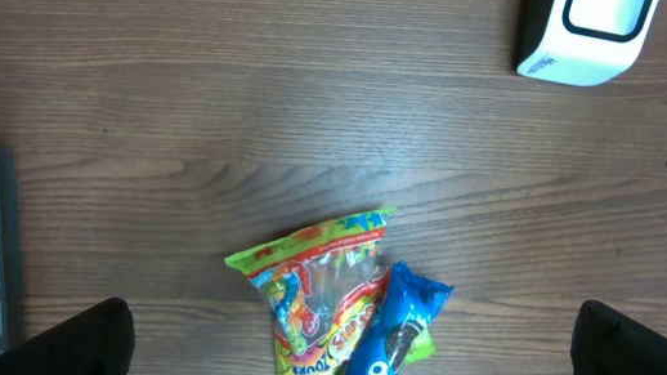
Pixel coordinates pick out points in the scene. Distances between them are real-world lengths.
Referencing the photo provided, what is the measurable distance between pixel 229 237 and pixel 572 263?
0.332 meters

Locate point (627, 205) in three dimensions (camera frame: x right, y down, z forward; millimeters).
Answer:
(298, 18, 410)

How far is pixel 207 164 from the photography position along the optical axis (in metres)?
0.381

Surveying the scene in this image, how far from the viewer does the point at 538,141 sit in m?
0.404

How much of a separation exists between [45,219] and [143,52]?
0.557 ft

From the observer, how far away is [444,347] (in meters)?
0.397

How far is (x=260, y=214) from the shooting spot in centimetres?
38.4

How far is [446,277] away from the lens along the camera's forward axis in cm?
39.7

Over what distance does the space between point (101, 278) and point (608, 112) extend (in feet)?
1.667

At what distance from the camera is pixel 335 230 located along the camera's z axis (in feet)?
1.122

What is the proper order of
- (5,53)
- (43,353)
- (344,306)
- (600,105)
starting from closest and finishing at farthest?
(43,353) → (344,306) → (5,53) → (600,105)

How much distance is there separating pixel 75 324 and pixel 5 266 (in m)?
0.356

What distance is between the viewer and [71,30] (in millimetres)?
373

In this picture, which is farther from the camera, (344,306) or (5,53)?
(5,53)

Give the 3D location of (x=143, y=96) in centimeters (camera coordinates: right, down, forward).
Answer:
(-17.0, -8.2, 37.7)

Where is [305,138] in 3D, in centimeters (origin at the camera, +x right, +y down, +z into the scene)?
(-2.5, -4.5, 38.7)

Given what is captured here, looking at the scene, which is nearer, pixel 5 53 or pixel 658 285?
pixel 5 53

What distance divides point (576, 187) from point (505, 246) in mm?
95

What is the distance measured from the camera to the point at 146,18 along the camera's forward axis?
1.237ft

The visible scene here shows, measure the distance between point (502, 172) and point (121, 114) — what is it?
1.174ft

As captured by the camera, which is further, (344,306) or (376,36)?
(376,36)

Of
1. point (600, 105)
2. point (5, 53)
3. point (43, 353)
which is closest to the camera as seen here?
point (43, 353)

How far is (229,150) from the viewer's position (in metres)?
0.382
